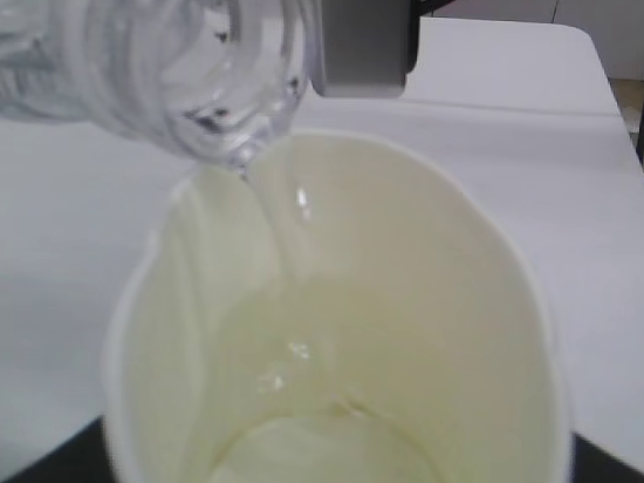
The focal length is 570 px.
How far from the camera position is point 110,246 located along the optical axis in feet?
0.962

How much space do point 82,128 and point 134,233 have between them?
0.421 ft

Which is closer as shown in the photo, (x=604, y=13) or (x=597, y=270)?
(x=597, y=270)

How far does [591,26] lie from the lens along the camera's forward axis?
173.5 centimetres

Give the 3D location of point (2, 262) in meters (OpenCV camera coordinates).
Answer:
(-0.158, 0.010, 0.285)

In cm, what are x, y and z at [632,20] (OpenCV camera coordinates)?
(91.0, -64.7, 170.4)

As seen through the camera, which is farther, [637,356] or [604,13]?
[604,13]

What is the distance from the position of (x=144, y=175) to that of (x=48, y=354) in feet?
0.440

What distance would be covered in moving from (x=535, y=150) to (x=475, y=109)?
6.1cm

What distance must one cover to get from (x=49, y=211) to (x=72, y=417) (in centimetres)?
14.0

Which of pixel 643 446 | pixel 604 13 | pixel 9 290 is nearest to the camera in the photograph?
pixel 643 446

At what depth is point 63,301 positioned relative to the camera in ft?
0.867

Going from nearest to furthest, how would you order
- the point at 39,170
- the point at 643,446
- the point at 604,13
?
1. the point at 643,446
2. the point at 39,170
3. the point at 604,13

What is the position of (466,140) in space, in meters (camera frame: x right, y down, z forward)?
(0.094, -0.066, 0.375)

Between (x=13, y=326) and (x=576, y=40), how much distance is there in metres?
0.481

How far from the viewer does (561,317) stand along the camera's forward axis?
0.850 feet

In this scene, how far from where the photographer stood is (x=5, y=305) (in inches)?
10.35

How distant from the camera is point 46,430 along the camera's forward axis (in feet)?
0.704

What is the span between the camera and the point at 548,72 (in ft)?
1.487

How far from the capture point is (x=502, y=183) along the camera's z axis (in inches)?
13.29

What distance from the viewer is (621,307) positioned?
0.263 m

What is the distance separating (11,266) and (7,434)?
3.85 inches

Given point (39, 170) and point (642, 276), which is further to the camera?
point (39, 170)
